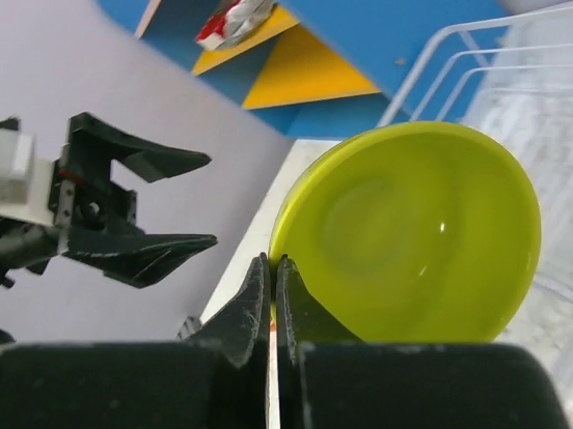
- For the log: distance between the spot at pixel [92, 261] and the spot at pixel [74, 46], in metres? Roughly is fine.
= 0.65
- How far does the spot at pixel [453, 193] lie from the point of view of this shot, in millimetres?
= 182
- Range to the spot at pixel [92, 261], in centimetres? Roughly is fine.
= 31
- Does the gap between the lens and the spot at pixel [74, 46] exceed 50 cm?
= Yep
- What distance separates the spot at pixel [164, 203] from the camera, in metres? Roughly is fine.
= 0.92
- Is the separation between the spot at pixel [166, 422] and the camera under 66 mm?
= Yep
